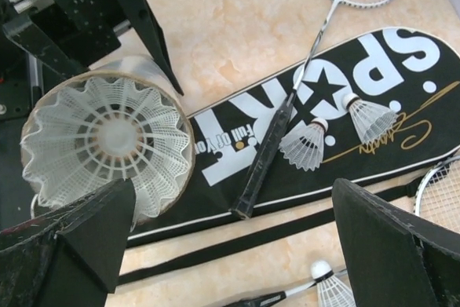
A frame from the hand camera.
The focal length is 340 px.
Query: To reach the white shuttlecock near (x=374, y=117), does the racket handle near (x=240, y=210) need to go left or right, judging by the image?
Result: right
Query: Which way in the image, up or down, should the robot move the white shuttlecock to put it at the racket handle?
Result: down
